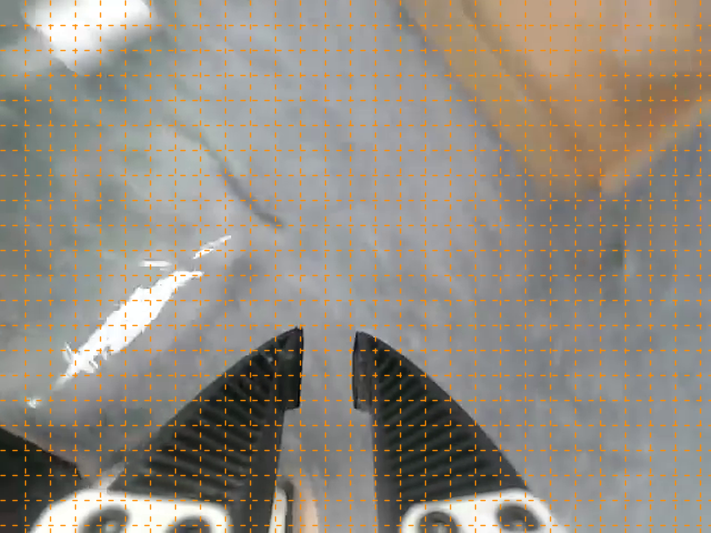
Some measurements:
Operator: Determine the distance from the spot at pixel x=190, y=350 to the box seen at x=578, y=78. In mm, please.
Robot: 256 mm
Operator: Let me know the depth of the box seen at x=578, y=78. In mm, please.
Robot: 280 mm
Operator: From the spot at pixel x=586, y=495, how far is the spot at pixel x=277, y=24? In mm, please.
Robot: 316 mm
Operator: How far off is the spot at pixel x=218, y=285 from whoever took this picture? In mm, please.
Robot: 249 mm
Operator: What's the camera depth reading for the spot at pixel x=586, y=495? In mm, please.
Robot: 300 mm
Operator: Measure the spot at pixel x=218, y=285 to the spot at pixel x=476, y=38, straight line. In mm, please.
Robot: 168 mm
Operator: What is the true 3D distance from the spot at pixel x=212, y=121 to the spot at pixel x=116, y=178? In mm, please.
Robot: 53 mm
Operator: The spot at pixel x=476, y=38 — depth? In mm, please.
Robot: 227 mm
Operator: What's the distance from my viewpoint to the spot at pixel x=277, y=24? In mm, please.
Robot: 251 mm
